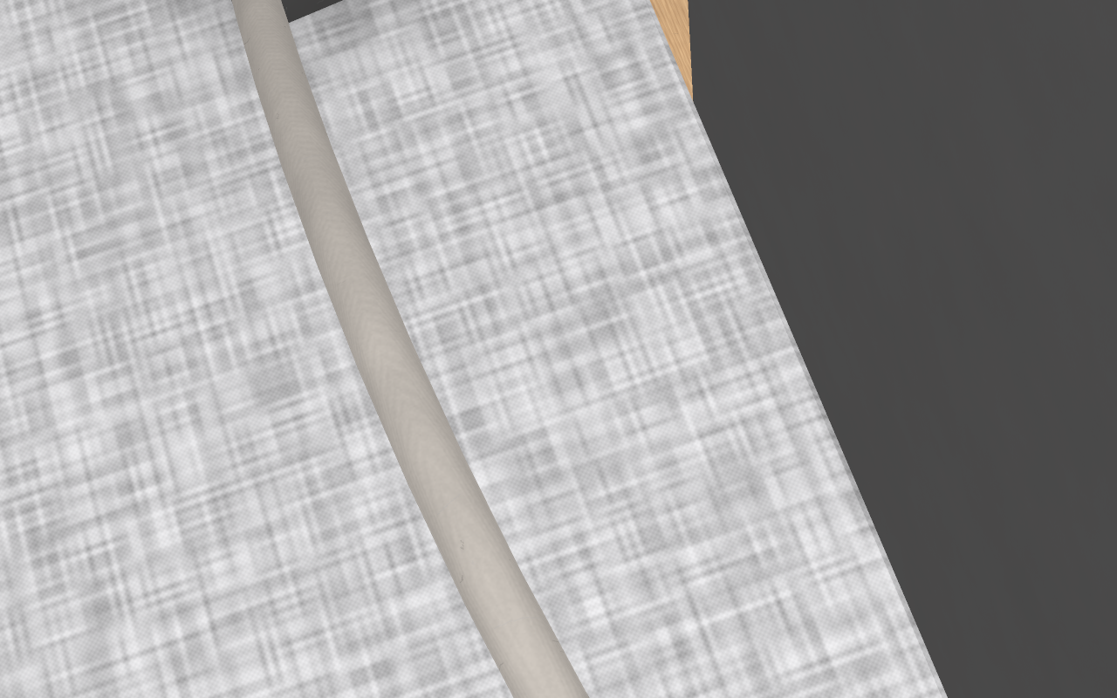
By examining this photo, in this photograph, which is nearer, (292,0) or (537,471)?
(537,471)

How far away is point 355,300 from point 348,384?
264 mm

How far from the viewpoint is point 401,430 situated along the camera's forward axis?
358mm

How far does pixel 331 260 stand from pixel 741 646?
0.839ft

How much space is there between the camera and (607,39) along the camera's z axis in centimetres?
68.3

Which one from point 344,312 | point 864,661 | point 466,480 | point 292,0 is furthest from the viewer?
point 292,0

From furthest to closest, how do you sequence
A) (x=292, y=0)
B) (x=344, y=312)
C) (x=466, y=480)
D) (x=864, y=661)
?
(x=292, y=0), (x=864, y=661), (x=344, y=312), (x=466, y=480)

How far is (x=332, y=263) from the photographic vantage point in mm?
385

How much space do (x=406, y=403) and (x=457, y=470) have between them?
18 millimetres

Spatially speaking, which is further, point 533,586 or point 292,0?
point 292,0

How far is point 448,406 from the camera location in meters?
0.631

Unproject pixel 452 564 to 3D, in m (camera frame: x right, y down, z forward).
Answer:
(-0.020, 0.041, 0.345)

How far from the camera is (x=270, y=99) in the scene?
1.390ft

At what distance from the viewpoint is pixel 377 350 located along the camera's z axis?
36.8 centimetres

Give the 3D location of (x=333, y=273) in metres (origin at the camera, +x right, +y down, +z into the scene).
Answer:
(-0.047, -0.016, 0.383)

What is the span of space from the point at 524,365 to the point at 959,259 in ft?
0.597

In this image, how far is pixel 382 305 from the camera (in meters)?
0.376

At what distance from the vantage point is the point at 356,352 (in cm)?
37.2

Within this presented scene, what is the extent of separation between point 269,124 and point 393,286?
0.757 ft

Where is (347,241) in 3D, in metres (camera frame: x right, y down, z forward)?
(-0.044, -0.023, 0.387)

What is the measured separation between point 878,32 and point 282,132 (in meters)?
0.352

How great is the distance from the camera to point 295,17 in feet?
2.282

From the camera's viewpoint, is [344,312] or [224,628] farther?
[224,628]
